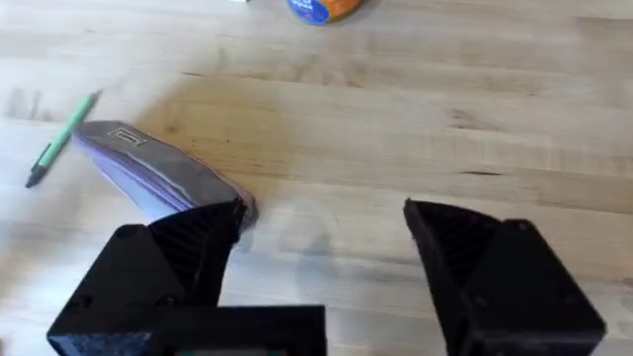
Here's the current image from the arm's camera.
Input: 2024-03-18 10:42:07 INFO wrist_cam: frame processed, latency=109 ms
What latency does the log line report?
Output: The log line reports a latency of 109 ms.
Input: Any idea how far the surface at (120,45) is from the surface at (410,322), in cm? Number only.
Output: 53.9
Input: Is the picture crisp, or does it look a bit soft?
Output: It looks a bit soft, with little fine detail.
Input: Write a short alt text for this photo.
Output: A robot gripper over a wooden table with a grey zipped pouch and a green pen.
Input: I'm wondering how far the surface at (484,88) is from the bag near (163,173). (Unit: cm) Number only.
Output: 40.3
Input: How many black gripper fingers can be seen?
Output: Two
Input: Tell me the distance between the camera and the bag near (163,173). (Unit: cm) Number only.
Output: 36.3
